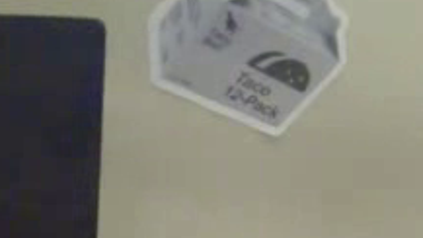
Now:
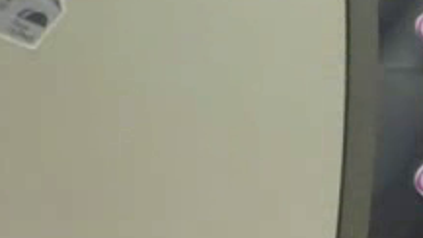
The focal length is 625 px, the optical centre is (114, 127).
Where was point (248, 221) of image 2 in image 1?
out of view
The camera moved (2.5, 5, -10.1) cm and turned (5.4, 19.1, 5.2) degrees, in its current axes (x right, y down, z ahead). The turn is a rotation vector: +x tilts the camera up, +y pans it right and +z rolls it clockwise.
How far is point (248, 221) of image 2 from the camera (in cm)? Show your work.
In image 1: out of view, so can't triangulate
Depth by eye ≈ 30.7 cm
